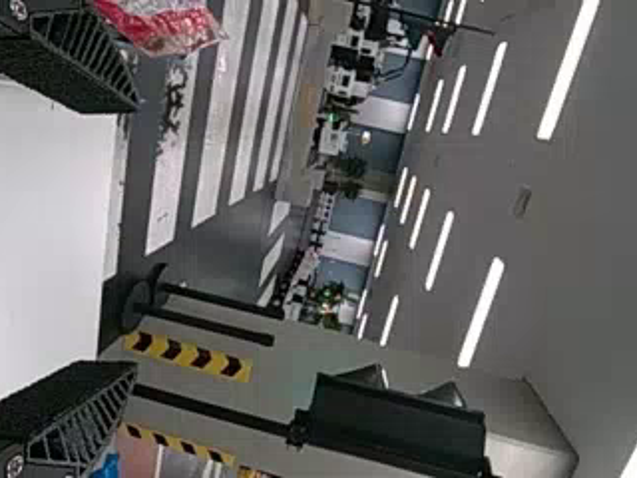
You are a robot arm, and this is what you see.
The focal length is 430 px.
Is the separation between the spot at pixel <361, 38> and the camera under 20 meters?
yes
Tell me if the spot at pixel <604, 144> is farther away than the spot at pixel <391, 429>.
yes
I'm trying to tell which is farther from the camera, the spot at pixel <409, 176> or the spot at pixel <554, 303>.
spot at pixel <409, 176>
